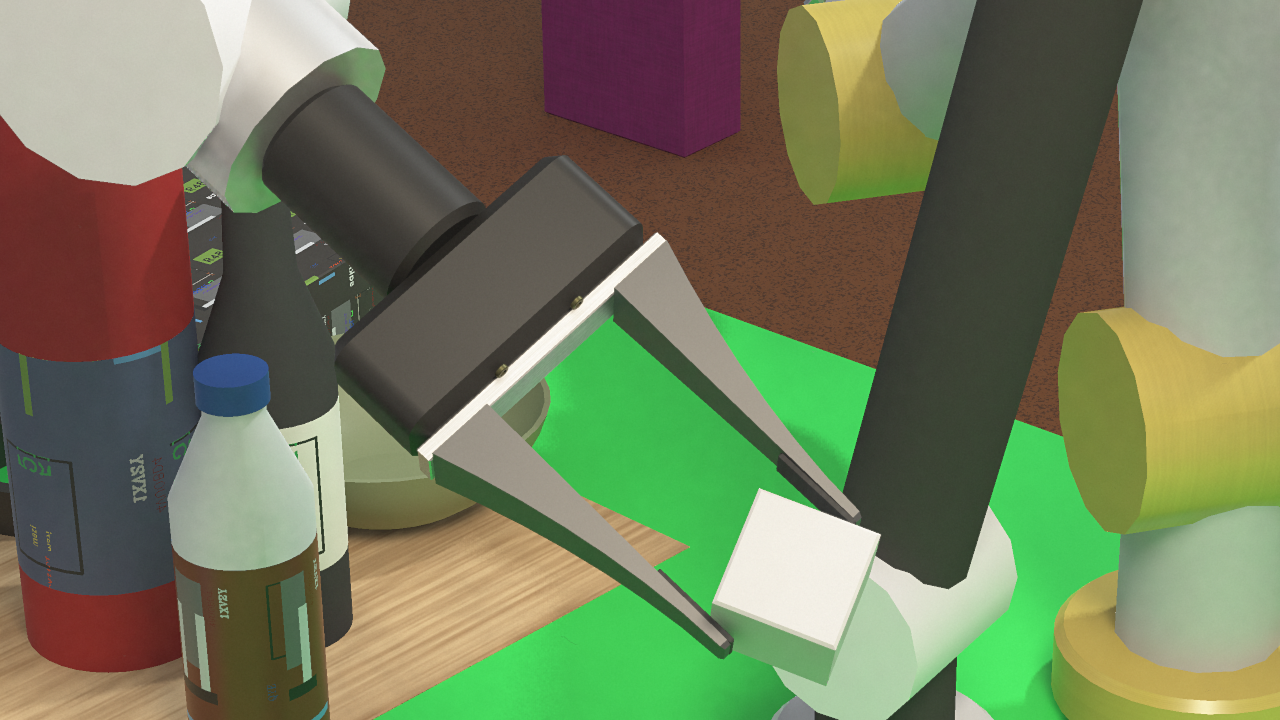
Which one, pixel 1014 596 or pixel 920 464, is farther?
pixel 1014 596

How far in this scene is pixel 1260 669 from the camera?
1343 millimetres

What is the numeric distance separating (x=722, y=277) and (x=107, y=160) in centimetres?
263.9

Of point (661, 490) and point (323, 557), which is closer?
point (323, 557)

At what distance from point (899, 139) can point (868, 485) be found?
26.5 centimetres

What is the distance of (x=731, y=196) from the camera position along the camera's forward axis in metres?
3.891

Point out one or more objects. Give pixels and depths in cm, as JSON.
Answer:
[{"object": "cube", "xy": [794, 585], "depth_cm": 99.0}]

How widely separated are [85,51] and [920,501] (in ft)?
1.210

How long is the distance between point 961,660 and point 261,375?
35.4 centimetres

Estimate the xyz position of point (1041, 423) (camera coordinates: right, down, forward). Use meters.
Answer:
(0.422, 0.067, 3.353)

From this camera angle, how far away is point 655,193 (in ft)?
12.804

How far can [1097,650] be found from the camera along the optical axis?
1359 mm

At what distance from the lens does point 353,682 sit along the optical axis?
1409mm

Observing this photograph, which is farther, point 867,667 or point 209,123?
point 867,667

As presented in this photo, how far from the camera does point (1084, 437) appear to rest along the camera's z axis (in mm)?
1333

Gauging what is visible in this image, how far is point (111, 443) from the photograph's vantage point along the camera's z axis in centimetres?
136.9

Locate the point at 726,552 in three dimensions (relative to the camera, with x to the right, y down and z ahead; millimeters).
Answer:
(41, 91, 1506)

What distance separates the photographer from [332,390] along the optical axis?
139.2 cm
